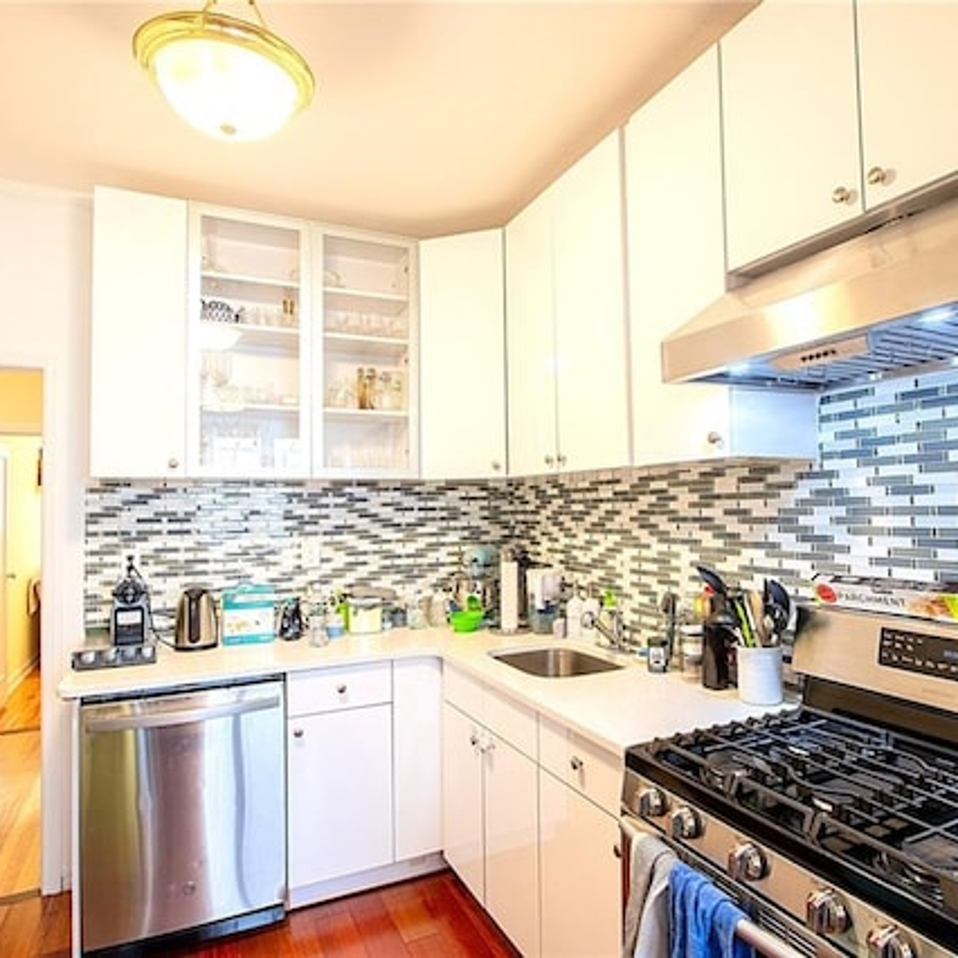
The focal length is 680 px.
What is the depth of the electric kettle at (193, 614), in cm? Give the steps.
Edge pixels: (197, 585), (196, 650)
True span ≈ 23.7 cm
Apparent span = √((197 − 196)² + (650 − 585)²) = 65 px
Distance = focal length × true span / apparent span = 680 × 23.7 / 65 = 247.9 cm
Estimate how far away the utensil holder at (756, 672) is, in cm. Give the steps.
Edge pixels: (759, 646), (759, 706)
True span ≈ 15.1 cm
Apparent span = 706 − 646 = 60 px
Distance = focal length × true span / apparent span = 680 × 15.1 / 60 = 171.1 cm
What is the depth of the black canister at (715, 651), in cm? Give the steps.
Edge pixels: (717, 620), (717, 690)
True span ≈ 19.0 cm
Apparent span = 690 − 620 = 70 px
Distance = focal length × true span / apparent span = 680 × 19.0 / 70 = 184.6 cm
